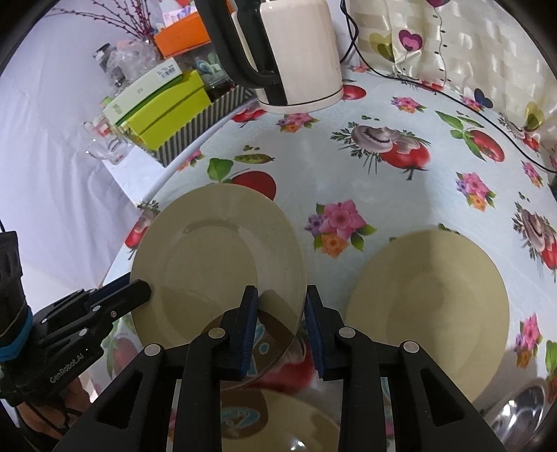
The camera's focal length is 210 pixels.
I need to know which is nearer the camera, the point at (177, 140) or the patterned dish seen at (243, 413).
the patterned dish seen at (243, 413)
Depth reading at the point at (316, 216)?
192 mm
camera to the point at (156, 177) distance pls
307 mm
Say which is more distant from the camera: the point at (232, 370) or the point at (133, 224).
the point at (133, 224)
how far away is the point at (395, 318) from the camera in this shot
128 mm
